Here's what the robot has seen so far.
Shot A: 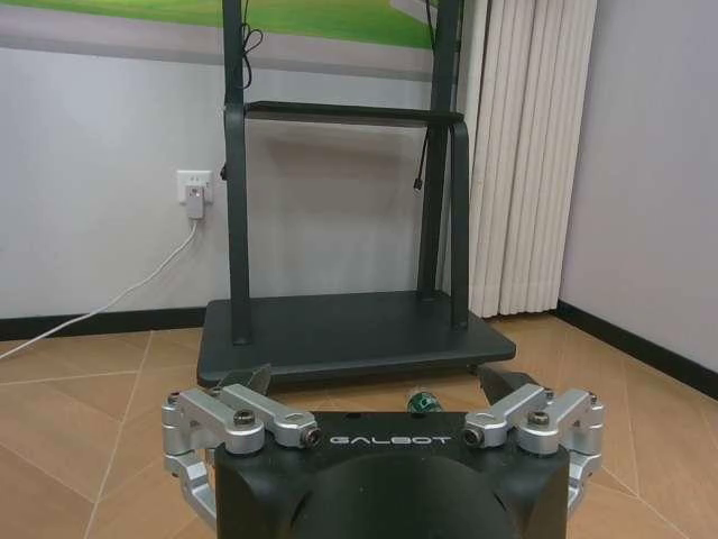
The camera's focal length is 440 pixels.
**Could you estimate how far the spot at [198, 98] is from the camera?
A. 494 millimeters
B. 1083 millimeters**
B.

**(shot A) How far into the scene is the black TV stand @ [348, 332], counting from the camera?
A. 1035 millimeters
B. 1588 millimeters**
A.

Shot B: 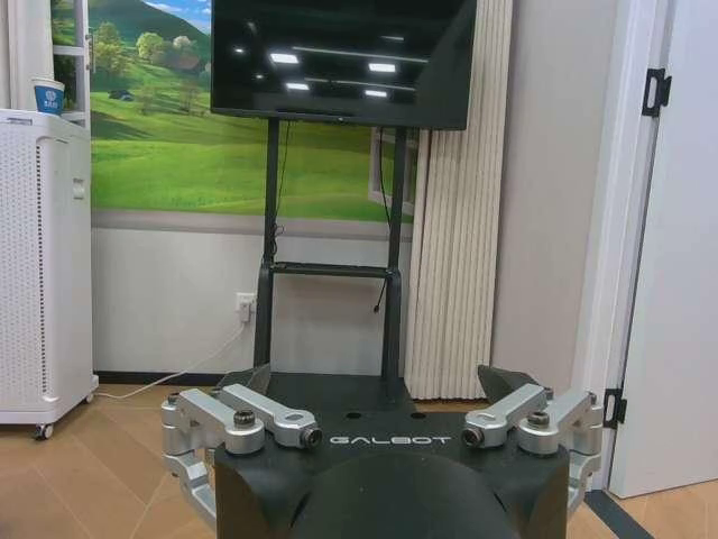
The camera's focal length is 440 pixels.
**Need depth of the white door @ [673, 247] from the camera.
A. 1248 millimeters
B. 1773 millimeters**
A.

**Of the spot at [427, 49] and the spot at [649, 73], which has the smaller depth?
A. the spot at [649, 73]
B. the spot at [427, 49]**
A.

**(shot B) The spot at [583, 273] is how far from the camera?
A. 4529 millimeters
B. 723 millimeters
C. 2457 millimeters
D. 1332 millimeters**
D.

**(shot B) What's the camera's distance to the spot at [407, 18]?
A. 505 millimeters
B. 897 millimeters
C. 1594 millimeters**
C.

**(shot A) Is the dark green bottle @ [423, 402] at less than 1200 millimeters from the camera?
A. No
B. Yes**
B.

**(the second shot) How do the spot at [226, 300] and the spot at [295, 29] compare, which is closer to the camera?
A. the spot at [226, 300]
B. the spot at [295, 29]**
B.

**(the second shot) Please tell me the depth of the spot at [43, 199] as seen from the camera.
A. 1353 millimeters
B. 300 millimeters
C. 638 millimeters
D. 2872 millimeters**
A.

